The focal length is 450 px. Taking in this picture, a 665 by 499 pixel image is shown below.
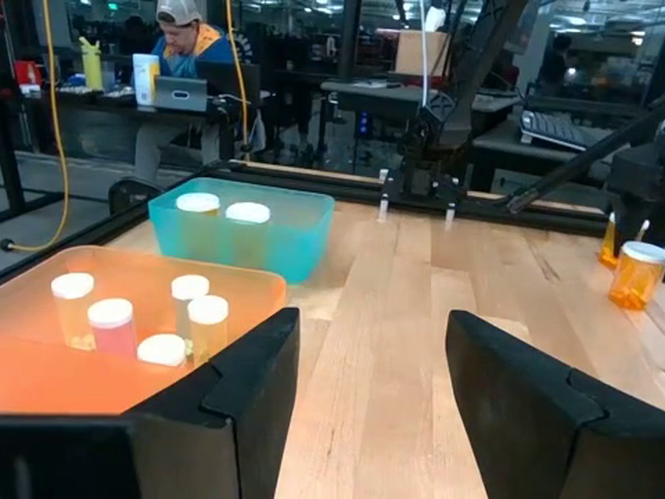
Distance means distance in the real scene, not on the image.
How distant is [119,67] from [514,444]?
2945 mm

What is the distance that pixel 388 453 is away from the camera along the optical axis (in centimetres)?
28.3

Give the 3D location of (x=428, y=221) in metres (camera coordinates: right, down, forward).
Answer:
(0.151, -0.044, 0.703)

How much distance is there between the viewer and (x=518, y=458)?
71 millimetres

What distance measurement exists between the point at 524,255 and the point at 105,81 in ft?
8.584

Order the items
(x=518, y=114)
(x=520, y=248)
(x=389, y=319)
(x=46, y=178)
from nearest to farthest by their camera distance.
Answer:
(x=389, y=319), (x=520, y=248), (x=518, y=114), (x=46, y=178)

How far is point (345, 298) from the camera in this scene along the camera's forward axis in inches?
18.15

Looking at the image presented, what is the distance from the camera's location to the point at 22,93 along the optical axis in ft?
7.153

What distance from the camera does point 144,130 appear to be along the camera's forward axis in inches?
100.95

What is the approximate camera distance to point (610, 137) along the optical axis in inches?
26.51

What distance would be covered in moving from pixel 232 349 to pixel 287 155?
11.037 feet

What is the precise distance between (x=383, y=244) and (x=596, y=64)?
3.425m

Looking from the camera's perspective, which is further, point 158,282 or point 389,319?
point 389,319

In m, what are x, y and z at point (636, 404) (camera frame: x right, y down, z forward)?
(0.043, 0.022, 0.062)

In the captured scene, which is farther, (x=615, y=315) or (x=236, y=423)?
(x=615, y=315)

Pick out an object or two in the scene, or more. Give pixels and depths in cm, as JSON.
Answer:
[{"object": "person", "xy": [187, 42], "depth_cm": 243.1}]

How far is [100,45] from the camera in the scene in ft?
8.442

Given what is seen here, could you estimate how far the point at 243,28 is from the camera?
124.29 inches
